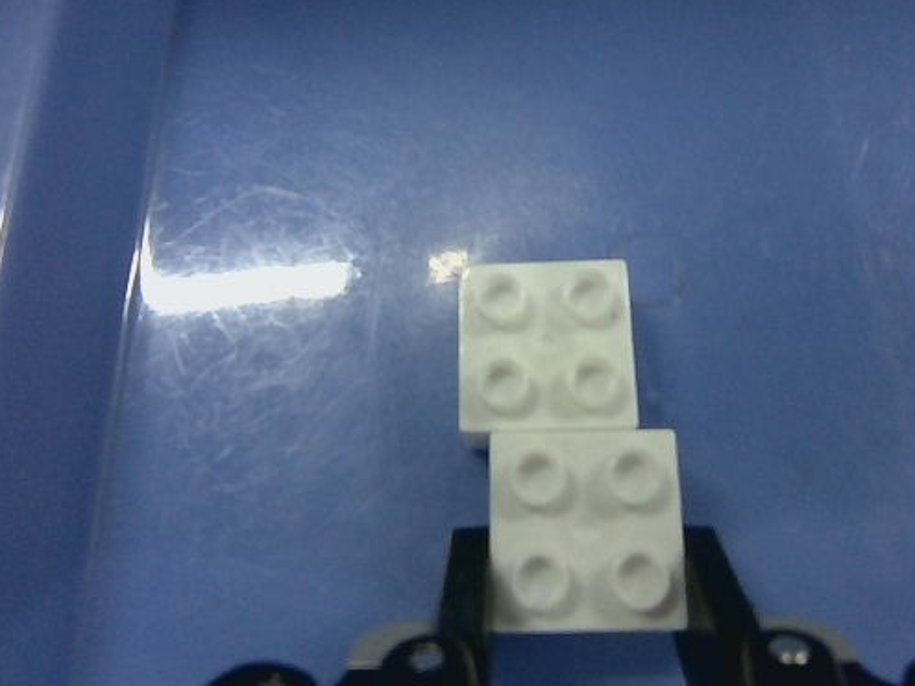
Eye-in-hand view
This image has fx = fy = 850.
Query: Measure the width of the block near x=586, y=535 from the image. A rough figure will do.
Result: 3 cm.
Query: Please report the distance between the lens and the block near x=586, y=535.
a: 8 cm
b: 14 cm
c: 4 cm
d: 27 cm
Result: b
